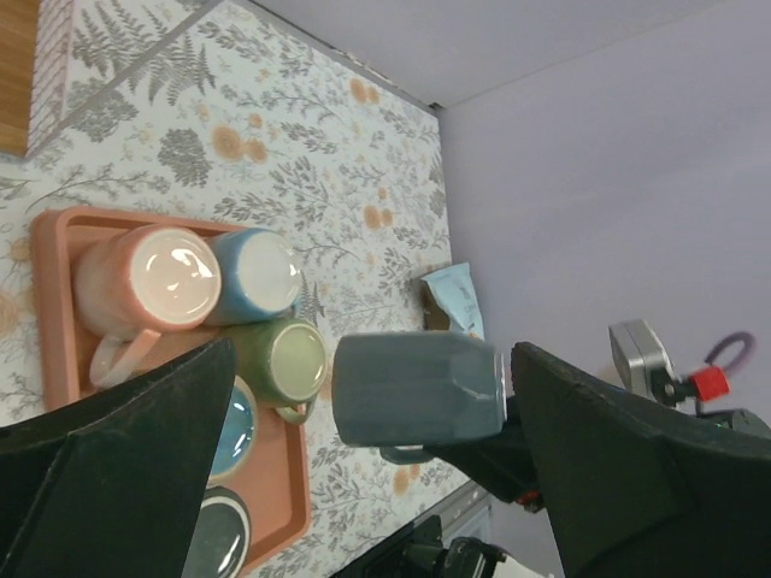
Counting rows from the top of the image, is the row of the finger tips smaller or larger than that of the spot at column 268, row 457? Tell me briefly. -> The row number is smaller for the finger tips.
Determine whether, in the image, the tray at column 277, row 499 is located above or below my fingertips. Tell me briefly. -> In the image, the tray at column 277, row 499 is below the fingertips.
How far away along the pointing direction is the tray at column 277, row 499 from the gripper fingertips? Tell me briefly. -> The tray is 7.2 centimetres ahead.
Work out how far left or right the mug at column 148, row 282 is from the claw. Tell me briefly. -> Something like 15.9 centimetres to the left.
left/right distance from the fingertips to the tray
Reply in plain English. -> 10.6 centimetres to the left to line up with the tray.
